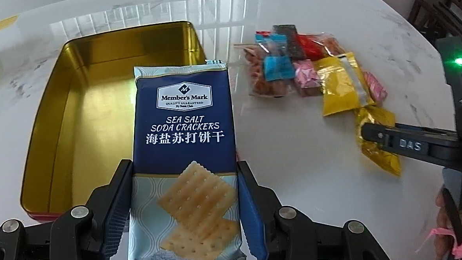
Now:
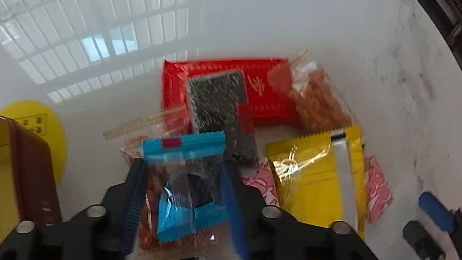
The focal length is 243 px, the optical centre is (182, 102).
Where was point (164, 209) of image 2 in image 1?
[268, 60]
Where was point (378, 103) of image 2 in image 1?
[373, 65]
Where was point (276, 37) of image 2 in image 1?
[310, 32]
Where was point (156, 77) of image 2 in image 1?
[251, 39]
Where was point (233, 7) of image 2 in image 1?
[286, 19]
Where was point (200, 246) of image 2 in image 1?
[283, 89]
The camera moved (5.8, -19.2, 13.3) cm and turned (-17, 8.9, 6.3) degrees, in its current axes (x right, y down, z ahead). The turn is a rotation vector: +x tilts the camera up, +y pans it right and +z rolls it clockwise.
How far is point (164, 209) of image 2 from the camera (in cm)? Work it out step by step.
Match in image 1: (268, 60)
Lens distortion: too large to triangulate
Depth by eye ≈ 11.9 cm
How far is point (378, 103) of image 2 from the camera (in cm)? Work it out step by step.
Match in image 1: (373, 65)
Lens distortion: too large to triangulate
Depth by eye ≈ 18.8 cm
